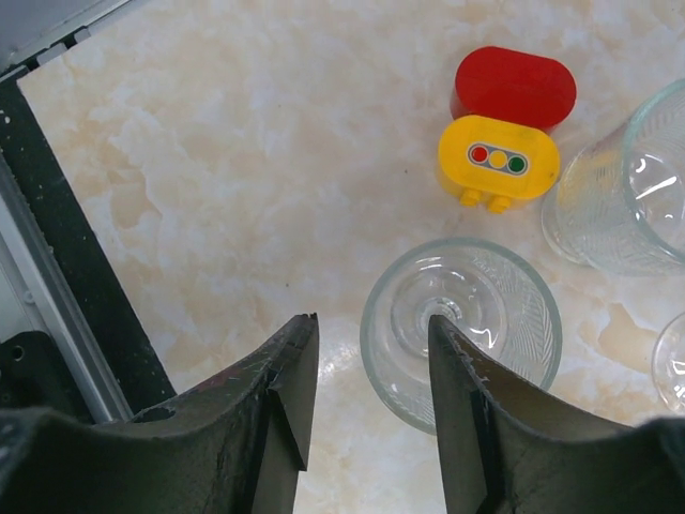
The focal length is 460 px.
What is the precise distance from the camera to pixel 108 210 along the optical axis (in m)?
0.297

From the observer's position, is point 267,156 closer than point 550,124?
No

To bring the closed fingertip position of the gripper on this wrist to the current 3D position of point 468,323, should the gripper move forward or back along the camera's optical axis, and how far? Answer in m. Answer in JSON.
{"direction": "forward", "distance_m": 0.103}

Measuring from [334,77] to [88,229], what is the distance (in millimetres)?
180

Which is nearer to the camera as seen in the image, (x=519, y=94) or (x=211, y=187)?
(x=519, y=94)

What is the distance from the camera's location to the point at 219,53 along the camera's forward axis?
0.960 ft

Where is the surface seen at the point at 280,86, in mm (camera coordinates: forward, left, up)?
(286, 37, 104)

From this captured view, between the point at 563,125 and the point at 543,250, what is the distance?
74 mm

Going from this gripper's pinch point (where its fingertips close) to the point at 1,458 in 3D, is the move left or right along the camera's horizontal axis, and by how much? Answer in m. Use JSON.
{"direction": "left", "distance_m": 0.033}

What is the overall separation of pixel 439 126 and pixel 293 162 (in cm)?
8.9

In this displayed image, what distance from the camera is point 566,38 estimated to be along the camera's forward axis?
26.2cm

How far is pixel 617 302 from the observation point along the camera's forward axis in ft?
0.816

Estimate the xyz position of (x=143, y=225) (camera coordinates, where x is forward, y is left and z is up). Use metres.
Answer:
(0.293, 0.120, 0.019)

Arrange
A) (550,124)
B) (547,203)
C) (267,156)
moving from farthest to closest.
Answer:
(267,156) > (547,203) > (550,124)

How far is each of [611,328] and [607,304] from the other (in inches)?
0.53

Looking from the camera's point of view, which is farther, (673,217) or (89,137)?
(89,137)

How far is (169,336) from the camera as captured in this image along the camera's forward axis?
0.286 meters

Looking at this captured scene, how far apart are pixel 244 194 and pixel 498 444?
0.244m

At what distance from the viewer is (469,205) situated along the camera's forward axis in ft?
0.838

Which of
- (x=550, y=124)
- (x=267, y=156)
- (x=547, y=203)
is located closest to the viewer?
(x=550, y=124)

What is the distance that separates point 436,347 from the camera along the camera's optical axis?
0.131m

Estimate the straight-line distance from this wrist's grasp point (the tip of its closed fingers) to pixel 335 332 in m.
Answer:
0.126

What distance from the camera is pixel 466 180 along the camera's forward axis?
0.236 metres

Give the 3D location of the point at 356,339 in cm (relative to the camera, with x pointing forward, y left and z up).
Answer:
(26.9, -0.9, -4.8)

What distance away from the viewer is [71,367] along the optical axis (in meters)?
0.292

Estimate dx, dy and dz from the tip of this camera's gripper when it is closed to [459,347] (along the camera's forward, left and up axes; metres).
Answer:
(-0.040, -0.019, 0.000)

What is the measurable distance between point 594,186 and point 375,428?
176mm
